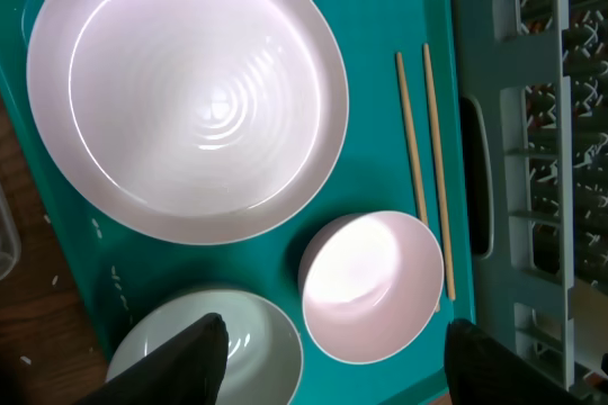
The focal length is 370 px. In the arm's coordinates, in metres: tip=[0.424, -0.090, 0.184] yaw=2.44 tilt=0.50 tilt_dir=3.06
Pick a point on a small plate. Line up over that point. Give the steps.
Small plate: pixel (190, 91)
Spot straight below the gripper: (233, 209)
Gap right in the image ≈ -0.023 m
Gap up in the image ≈ 0.079 m
Image right, in the arm's axes = (cos(yaw), sin(yaw)) = (cos(2.44), sin(2.44)) = (-0.764, 0.645)
Image up, in the arm's axes = (-sin(yaw), cos(yaw)) = (-0.645, -0.764)
Move = gap right × image right + gap up × image up = -0.023 × (-0.764, 0.645) + 0.079 × (-0.645, -0.764) = (-0.033, -0.075) m
Goal = tip + move = (0.424, -0.090) + (-0.033, -0.075) = (0.391, -0.165) m
Length of the move = √((-0.033)² + (-0.075)²) = 0.082 m
Lined up before moving (within 0.02 m)? 0.082 ≥ 0.02, so no
